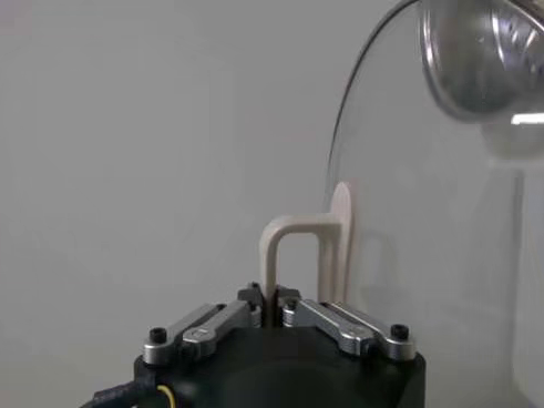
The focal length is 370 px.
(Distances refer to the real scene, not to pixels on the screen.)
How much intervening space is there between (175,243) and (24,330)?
1.205 ft

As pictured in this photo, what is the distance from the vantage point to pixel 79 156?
0.629 m

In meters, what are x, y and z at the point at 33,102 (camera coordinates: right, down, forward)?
(-0.427, -0.182, 0.622)

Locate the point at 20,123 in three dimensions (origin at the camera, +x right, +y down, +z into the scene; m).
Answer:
(-0.457, -0.146, 0.629)

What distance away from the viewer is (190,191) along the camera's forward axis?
2.042 ft

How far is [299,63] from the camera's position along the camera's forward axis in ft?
1.909

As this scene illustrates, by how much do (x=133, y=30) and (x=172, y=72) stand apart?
0.315 ft

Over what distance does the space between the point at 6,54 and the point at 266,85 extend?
470 millimetres

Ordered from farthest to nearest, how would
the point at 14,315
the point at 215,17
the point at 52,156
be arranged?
the point at 14,315
the point at 52,156
the point at 215,17

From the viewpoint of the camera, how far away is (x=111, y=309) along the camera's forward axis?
66.2 cm

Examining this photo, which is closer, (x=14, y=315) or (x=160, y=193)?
(x=160, y=193)

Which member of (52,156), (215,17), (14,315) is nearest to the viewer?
(215,17)

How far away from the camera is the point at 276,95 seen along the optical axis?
59.1 cm

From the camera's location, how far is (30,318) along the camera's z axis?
676 millimetres

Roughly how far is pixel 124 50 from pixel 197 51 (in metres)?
0.128

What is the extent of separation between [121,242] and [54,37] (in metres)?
0.374

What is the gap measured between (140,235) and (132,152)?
148 mm

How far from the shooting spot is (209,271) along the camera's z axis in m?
0.638

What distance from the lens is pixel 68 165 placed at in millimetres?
633

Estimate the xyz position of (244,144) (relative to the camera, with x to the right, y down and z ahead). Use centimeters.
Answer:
(-4.7, -9.8, 60.5)

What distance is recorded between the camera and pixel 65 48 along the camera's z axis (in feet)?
1.985

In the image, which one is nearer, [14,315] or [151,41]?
[151,41]

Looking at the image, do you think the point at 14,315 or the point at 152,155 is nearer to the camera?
the point at 152,155
